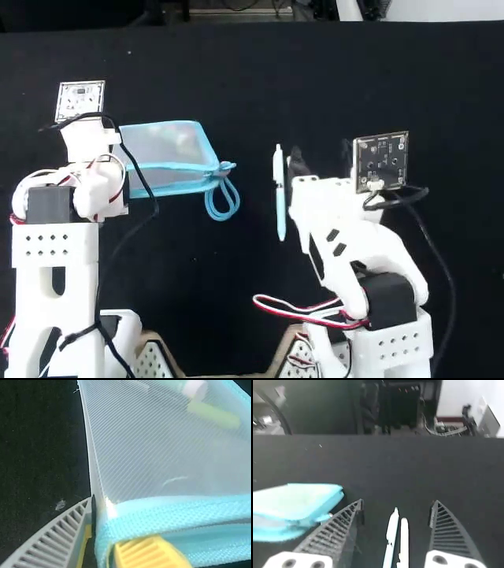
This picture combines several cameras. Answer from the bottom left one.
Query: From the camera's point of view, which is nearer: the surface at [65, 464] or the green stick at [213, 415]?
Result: Going with the green stick at [213, 415].
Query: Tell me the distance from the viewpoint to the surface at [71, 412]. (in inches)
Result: Around 9.9 inches.
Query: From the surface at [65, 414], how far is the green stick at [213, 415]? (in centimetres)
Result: I get 14.2 centimetres.
